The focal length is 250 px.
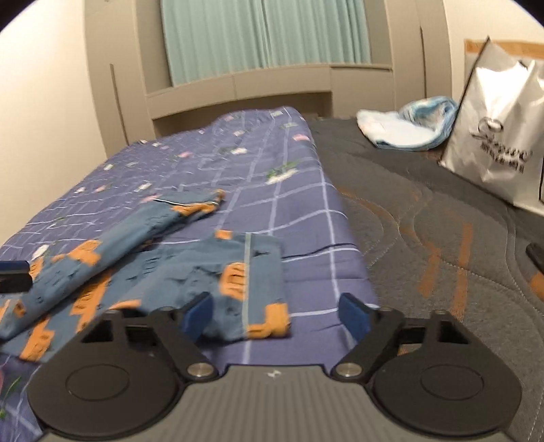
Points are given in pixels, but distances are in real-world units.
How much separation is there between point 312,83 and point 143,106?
4.153 ft

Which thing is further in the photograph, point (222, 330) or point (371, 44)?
point (371, 44)

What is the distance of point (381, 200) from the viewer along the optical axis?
39.4 centimetres

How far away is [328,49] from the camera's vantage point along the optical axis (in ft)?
5.396

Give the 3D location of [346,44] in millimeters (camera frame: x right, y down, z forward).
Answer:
(606, -1631, 1604)

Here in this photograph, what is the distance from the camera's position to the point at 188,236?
30.2cm

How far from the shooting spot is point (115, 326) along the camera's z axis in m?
0.071

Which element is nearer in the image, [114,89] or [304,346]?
[304,346]

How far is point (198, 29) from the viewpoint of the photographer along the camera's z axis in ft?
5.137

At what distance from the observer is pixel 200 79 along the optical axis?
1836 millimetres

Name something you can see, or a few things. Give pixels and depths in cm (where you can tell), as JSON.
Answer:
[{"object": "pants", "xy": [190, 272]}, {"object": "grey mattress", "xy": [425, 221], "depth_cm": 32.6}]

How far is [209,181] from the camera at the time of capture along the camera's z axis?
0.458 m

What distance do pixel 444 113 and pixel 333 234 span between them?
835 millimetres

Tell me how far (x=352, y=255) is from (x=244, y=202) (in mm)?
186

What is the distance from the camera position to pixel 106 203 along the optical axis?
504 mm

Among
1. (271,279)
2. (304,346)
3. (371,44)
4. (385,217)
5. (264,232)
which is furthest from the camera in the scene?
(371,44)

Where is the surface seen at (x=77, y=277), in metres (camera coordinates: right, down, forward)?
(-0.219, 0.044, 0.215)

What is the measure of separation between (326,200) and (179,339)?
255mm
